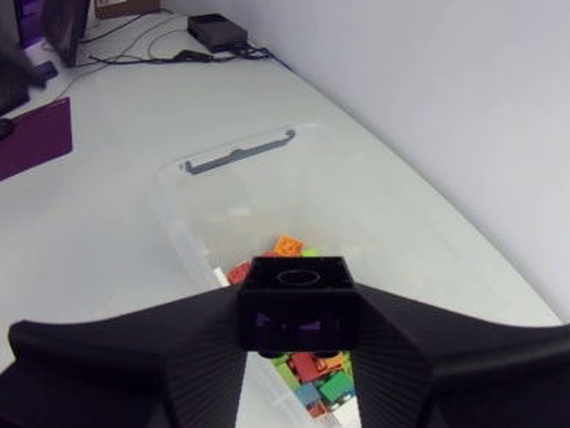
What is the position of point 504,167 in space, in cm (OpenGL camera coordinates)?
(34.8, 7.1, -44.3)

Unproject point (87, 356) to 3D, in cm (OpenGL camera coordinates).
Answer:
(-2.8, -2.0, -3.8)

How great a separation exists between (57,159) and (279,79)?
545 millimetres

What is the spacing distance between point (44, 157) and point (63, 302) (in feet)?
1.074

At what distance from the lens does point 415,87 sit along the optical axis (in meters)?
0.540

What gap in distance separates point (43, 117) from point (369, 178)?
724mm

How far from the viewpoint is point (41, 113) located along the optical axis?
0.604 meters

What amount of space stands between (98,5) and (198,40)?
4.179ft

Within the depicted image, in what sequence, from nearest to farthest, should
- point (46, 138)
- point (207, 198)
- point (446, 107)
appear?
point (207, 198), point (446, 107), point (46, 138)

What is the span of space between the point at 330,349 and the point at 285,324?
15mm

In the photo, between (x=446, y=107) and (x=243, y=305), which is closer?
(x=243, y=305)

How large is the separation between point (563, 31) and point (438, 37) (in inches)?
8.64

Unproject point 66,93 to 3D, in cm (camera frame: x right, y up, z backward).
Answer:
(-56.3, 30.0, -67.9)

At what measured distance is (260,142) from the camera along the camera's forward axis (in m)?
0.325

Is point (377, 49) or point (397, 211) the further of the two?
point (377, 49)

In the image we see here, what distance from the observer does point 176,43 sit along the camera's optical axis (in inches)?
36.01

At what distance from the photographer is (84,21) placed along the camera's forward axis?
2.102 ft

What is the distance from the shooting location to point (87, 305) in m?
0.356

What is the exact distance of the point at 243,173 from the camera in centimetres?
33.1

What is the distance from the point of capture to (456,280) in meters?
0.252

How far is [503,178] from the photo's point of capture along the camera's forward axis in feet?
1.483

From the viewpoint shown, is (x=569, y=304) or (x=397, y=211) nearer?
(x=397, y=211)

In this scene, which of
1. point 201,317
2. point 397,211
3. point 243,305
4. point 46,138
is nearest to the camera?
point 201,317
